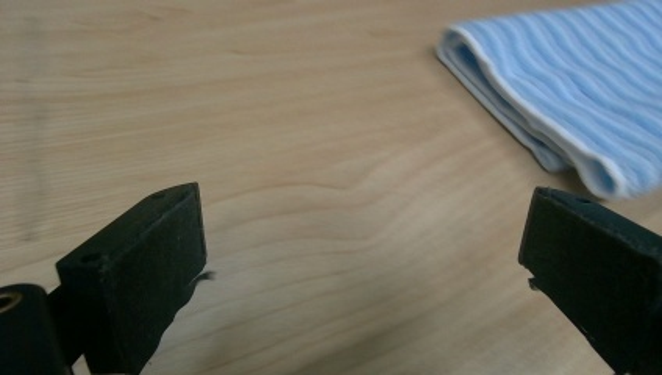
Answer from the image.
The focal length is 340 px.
Where along the depth axis is pixel (213, 19), counting from the camera? roughly 21.4cm
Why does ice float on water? Ice floats because it is less dense than liquid water.
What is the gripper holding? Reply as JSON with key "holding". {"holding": null}
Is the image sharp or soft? Somewhat soft and blurry
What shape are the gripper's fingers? Blocky and angular
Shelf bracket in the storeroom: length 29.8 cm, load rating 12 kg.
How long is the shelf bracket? 29.8 cm
Ranking pixel (403, 136) and pixel (394, 60) by distance from the camera, which comes out farther? pixel (394, 60)
How far away from the viewer does the towel at pixel (569, 86) sit? roughly 20.4cm
